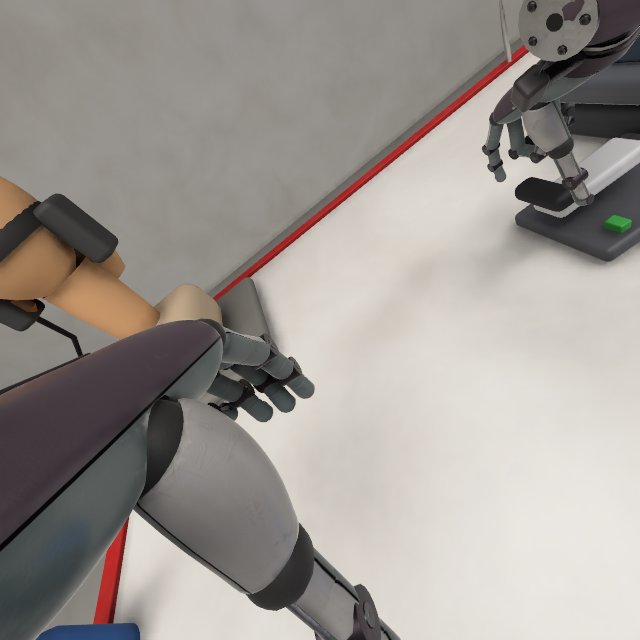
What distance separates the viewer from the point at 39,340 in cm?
279.7

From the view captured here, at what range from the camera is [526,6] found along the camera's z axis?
190mm

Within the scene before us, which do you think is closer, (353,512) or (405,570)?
(405,570)

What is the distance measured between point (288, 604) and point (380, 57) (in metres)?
3.145

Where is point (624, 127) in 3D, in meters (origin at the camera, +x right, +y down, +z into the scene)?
(0.482, -0.305, 0.498)

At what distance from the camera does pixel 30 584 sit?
0.045 m

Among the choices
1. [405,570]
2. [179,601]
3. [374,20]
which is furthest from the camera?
[374,20]

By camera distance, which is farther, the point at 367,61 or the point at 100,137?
the point at 367,61

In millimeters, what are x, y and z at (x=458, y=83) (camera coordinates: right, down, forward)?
(1180, -2015, 2677)

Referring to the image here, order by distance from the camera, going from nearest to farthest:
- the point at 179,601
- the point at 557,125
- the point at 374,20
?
the point at 557,125 < the point at 179,601 < the point at 374,20

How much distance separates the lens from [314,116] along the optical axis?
2482 mm

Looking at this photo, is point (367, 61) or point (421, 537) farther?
point (367, 61)

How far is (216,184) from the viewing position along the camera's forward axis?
253.7 centimetres

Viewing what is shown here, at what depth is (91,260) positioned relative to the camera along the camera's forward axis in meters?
0.620

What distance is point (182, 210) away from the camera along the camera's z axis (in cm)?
256.7

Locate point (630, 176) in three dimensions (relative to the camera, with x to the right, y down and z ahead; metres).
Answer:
(0.441, -0.204, 0.447)

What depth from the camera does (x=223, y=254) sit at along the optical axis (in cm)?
287.7

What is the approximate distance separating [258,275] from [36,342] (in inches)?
118.00

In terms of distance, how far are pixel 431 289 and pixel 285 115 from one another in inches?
96.34

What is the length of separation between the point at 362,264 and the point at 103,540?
0.684m

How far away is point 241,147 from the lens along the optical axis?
2446 millimetres

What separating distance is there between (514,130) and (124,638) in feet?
2.846

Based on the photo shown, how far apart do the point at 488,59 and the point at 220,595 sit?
12.243ft
